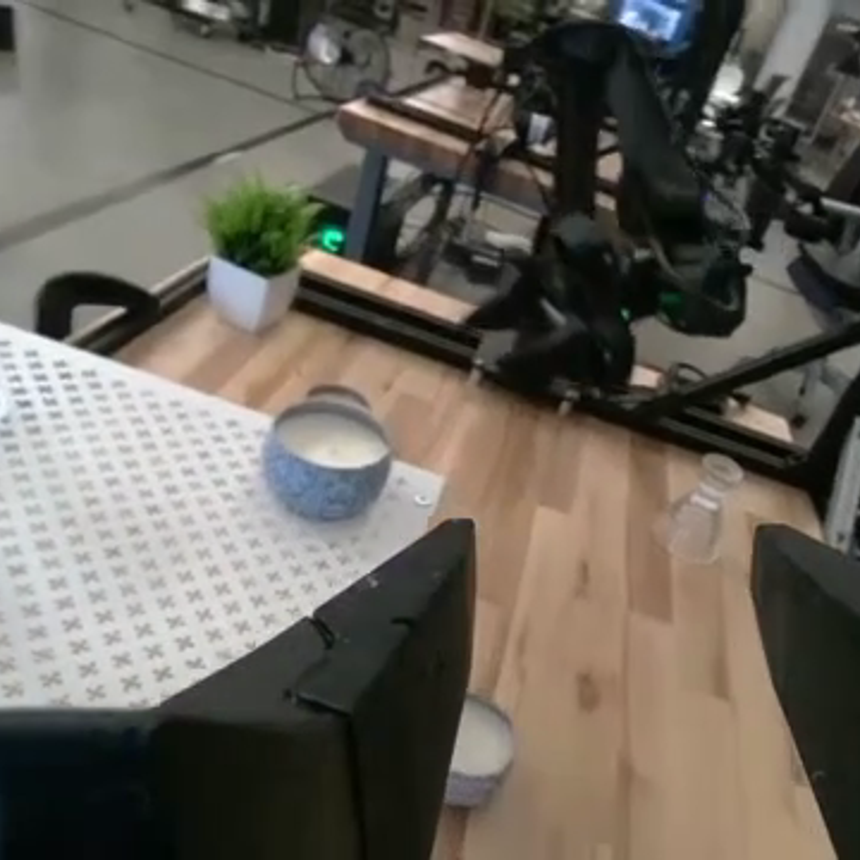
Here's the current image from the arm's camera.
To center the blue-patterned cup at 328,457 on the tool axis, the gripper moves 11.6 centimeters left and 8.1 centimeters down.
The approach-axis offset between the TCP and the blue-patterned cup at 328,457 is 24.9 centimeters.
